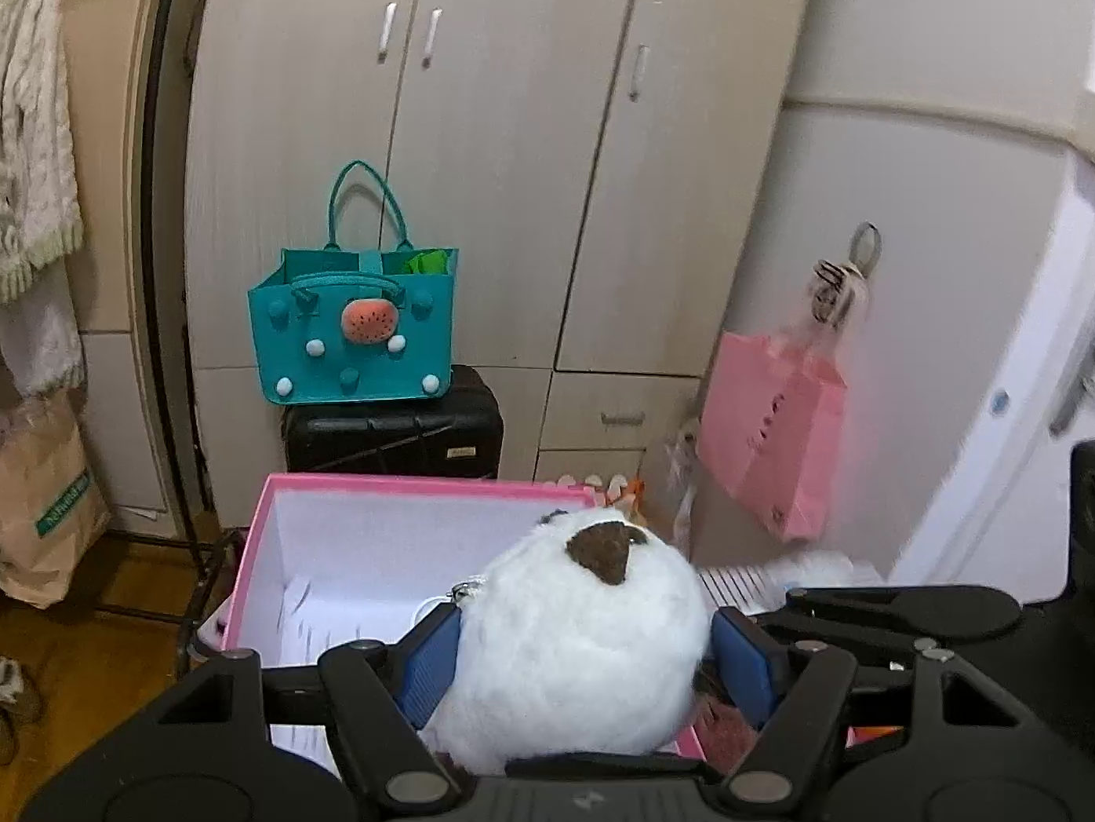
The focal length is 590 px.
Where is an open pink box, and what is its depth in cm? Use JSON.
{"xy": [326, 498], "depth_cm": 31.8}
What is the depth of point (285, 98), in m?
0.658
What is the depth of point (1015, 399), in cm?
58.1
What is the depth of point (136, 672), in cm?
85.1
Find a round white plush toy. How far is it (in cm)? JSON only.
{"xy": [577, 648], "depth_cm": 12.1}
